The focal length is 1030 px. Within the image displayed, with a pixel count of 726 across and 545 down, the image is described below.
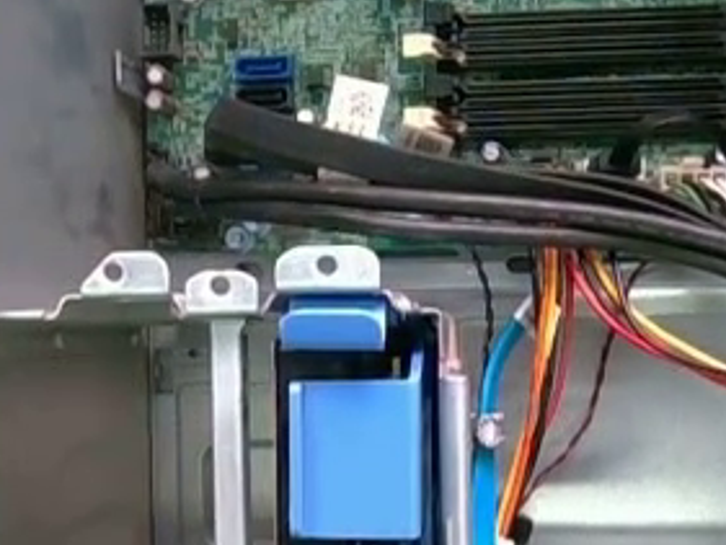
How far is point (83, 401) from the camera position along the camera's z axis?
271 millimetres

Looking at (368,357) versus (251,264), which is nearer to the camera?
(368,357)

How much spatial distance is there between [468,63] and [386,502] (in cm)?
17.1

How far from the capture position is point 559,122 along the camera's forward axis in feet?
0.984

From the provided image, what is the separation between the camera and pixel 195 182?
0.272 metres

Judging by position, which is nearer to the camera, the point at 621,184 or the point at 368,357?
the point at 368,357

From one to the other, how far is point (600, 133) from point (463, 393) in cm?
14.4

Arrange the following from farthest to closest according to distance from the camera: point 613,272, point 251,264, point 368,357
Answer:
point 251,264, point 613,272, point 368,357

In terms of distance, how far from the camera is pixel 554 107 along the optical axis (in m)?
0.301

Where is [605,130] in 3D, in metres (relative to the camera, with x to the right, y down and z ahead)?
(0.070, -0.040, 0.296)

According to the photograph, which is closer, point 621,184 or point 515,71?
point 621,184

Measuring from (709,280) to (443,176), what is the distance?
0.387 feet

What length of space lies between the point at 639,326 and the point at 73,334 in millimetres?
142

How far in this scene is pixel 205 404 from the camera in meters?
0.328

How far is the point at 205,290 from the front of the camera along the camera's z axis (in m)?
0.171

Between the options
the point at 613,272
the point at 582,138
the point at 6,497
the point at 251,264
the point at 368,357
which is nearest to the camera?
the point at 368,357

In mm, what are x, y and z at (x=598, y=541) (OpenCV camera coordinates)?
(74, 84, 314)

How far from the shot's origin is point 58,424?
25.5cm

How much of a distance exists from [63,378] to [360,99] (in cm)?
10.2

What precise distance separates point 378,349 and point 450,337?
0.066ft

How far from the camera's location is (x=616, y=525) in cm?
31.4

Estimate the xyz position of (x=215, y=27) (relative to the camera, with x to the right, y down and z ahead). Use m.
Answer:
(-0.045, -0.074, 0.319)

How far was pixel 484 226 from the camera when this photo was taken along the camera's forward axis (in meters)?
0.237
